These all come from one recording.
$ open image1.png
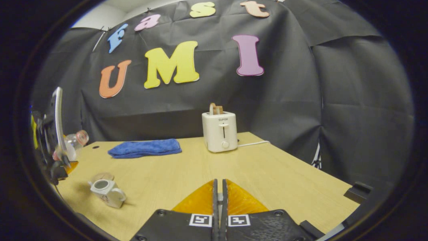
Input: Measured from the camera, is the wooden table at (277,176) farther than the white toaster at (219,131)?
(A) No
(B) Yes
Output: A
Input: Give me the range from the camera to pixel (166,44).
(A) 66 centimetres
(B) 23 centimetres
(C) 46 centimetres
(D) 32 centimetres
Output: A
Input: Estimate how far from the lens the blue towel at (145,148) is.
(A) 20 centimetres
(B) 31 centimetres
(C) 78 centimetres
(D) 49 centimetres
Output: D
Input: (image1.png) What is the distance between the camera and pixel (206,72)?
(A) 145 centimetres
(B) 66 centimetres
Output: B
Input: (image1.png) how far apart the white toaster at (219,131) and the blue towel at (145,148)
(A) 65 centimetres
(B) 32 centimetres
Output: B
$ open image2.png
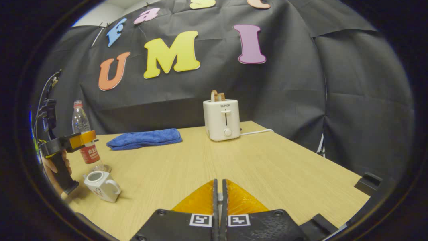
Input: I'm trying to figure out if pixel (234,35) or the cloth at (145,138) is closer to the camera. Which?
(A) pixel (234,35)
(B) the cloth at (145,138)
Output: B
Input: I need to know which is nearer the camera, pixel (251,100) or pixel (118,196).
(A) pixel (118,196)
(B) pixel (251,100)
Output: A
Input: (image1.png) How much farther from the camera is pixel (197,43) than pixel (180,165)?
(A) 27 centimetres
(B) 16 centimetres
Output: A
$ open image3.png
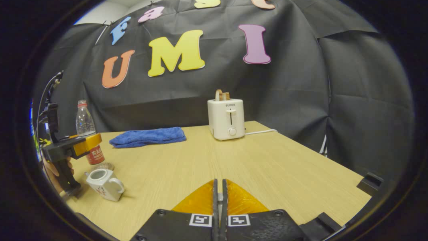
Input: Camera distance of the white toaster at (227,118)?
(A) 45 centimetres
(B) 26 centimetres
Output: A
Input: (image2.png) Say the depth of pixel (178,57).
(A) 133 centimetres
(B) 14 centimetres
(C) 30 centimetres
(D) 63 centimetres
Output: D
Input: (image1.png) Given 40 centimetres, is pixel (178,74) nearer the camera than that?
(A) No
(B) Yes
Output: A
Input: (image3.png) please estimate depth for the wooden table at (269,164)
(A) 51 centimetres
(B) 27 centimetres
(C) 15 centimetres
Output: B
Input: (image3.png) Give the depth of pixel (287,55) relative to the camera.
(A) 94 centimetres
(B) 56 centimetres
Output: B
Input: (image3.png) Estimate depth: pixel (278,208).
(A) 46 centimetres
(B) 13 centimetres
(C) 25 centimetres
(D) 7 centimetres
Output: B
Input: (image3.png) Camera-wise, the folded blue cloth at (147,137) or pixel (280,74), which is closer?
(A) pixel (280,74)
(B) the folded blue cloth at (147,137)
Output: B
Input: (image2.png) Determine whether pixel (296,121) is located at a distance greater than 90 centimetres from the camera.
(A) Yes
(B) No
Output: B
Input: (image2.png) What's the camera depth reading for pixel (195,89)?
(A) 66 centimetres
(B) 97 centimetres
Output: A
